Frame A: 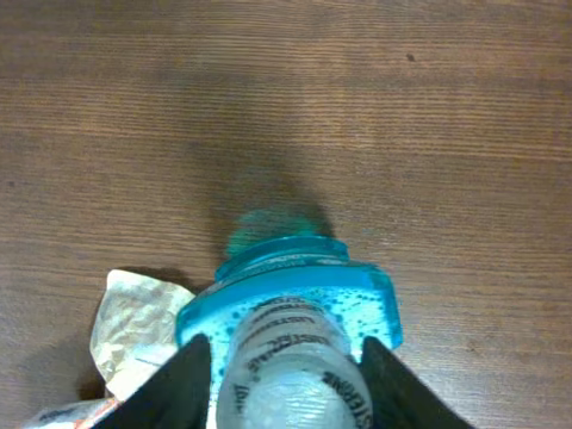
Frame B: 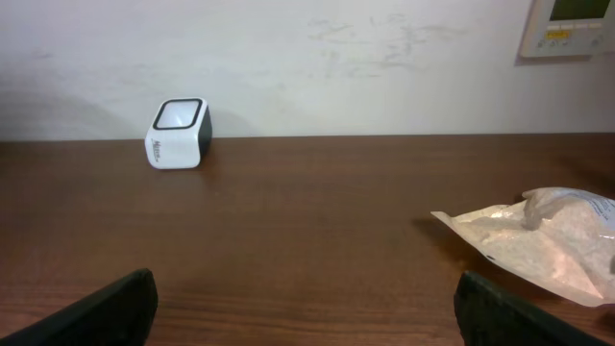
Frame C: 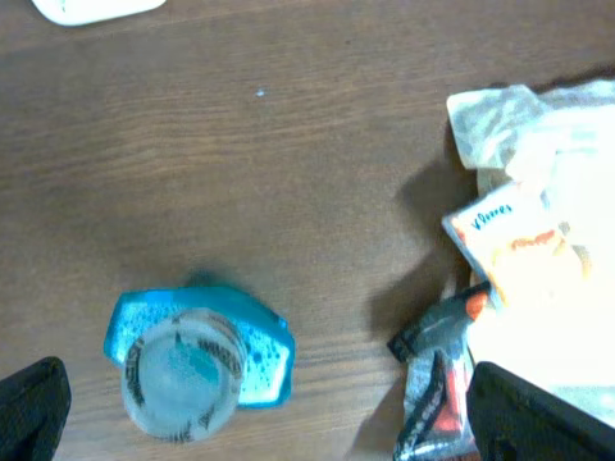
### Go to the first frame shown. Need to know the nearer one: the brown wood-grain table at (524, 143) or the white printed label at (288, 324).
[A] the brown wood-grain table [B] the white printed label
B

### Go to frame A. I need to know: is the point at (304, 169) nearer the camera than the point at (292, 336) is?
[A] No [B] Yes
A

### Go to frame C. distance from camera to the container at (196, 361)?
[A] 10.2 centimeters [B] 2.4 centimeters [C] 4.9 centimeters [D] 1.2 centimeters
A

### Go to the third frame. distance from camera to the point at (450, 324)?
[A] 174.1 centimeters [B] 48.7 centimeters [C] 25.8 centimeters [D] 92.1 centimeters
C

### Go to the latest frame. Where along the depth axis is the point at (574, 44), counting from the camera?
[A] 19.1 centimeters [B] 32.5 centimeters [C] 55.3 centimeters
B

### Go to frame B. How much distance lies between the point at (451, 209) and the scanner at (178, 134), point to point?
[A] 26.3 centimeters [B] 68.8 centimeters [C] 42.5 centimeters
C

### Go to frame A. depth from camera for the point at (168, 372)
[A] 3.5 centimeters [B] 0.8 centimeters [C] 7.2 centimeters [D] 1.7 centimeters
C

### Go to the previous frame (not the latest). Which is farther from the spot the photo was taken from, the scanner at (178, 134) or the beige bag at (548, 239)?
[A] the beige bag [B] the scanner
B

